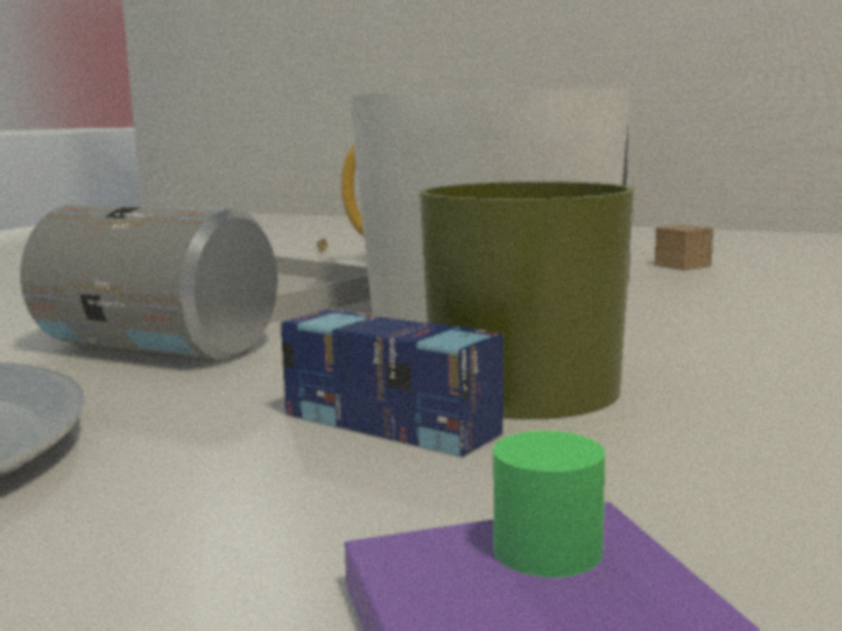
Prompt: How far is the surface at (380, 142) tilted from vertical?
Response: 4 deg

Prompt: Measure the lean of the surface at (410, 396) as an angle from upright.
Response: 0 deg

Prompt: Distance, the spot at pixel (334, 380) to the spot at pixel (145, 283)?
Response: 12.6cm

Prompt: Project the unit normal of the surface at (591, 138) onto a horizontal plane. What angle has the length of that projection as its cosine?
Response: 4 deg

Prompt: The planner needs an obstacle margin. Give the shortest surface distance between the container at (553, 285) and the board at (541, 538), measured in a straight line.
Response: 10.1cm

